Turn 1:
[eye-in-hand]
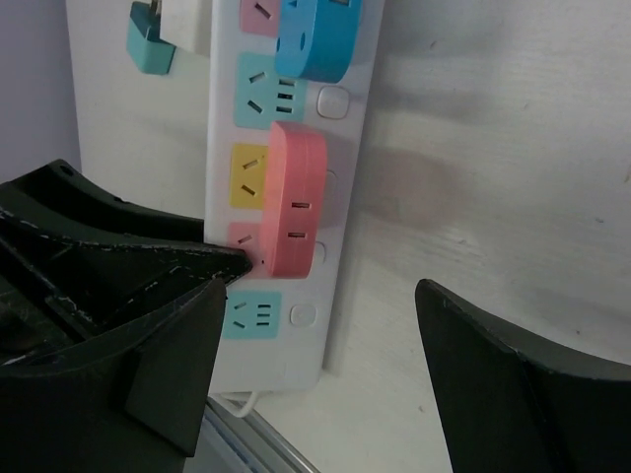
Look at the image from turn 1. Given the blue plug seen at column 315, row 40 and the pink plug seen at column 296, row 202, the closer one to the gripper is the pink plug.
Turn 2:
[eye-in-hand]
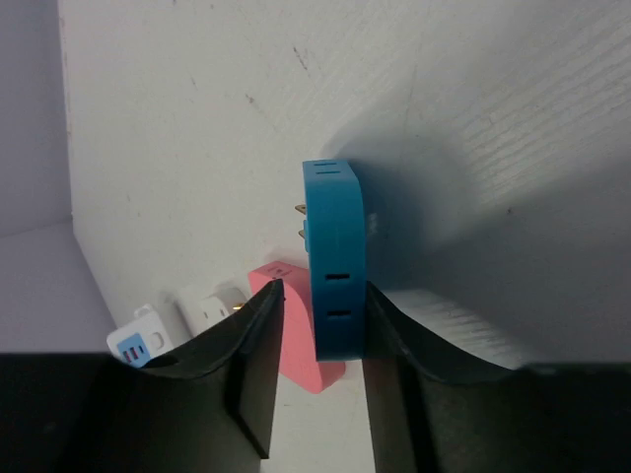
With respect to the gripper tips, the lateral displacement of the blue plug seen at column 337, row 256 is 0.6 centimetres to the right.
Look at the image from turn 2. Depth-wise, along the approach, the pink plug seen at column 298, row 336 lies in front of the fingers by 0.6 centimetres.
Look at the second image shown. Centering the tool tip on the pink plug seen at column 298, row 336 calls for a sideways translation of 1.1 centimetres to the left.
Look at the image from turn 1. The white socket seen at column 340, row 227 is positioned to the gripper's right.
